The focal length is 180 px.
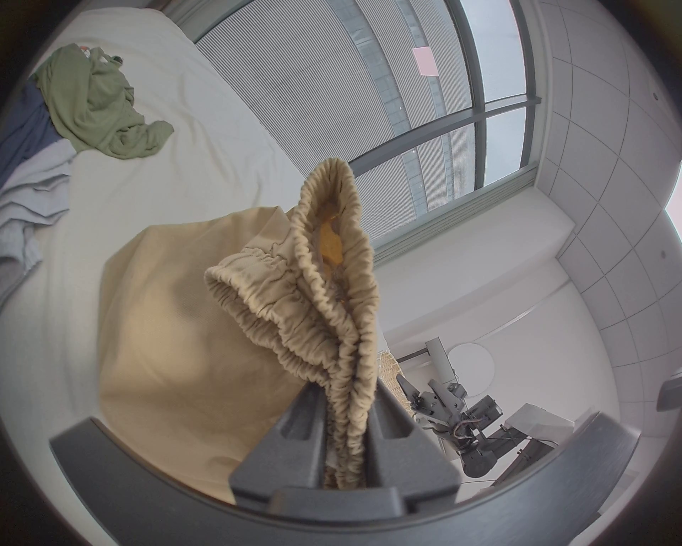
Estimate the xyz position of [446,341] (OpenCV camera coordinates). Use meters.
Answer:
(1.326, 0.860, 2.054)

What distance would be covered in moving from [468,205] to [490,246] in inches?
19.87

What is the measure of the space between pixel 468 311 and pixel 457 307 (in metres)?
0.346

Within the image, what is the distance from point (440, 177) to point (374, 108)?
0.915 m

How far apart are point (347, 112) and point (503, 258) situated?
204.4 cm

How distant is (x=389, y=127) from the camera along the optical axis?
116.7cm

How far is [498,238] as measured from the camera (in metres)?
1.644

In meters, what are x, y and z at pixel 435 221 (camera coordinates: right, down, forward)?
(0.985, -0.552, 1.767)

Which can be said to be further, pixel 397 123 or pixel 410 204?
pixel 410 204

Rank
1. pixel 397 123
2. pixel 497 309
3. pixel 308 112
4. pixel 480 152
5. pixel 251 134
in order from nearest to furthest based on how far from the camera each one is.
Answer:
pixel 251 134 < pixel 308 112 < pixel 397 123 < pixel 480 152 < pixel 497 309

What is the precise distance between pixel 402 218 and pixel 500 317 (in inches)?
69.71

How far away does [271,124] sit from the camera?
976 millimetres

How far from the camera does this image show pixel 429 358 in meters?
2.114

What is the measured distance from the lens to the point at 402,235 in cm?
185.0

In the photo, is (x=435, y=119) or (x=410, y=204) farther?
(x=410, y=204)

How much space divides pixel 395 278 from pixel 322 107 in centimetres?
175.1

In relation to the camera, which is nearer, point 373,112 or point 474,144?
point 373,112

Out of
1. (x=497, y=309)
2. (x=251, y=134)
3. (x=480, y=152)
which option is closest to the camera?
(x=251, y=134)

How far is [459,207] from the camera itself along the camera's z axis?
1.692 metres

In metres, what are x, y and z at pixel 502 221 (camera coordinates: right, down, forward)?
(1.866, -0.603, 1.658)

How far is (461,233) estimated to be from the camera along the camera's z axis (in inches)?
72.26

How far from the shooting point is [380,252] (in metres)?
1.966

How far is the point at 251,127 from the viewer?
576 millimetres
